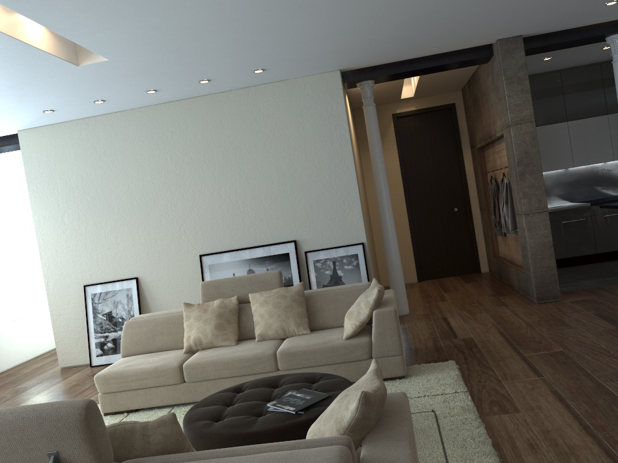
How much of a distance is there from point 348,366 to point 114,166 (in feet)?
13.4

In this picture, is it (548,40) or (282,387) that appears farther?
(548,40)

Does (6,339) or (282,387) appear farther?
(6,339)

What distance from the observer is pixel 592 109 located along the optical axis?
347 inches

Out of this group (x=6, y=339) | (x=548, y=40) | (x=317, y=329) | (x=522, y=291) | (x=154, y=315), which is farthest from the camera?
(x=6, y=339)

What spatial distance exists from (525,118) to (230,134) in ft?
11.1

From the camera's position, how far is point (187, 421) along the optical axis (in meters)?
3.32

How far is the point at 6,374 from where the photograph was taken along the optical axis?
24.3ft

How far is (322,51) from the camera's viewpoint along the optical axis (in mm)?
5740

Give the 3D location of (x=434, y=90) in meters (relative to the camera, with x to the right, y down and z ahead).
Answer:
(1.95, -2.19, 8.91)

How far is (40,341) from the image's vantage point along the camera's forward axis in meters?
8.55

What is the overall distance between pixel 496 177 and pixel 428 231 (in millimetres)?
1752

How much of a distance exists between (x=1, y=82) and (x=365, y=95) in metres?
3.91

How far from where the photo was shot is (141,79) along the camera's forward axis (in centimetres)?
573

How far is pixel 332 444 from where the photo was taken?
1.86m

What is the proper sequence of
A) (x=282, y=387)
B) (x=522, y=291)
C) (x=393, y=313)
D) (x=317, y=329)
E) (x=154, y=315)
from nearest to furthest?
(x=282, y=387)
(x=393, y=313)
(x=317, y=329)
(x=154, y=315)
(x=522, y=291)

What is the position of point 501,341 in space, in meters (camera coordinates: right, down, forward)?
(1.74, 1.00, 5.21)

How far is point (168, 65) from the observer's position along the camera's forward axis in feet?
17.8

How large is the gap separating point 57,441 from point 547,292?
5.77 metres

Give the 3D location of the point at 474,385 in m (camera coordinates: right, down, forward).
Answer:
(1.20, 1.12, 4.17)

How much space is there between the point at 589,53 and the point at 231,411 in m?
7.26

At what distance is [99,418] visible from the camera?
191 cm

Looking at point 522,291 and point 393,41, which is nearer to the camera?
point 393,41
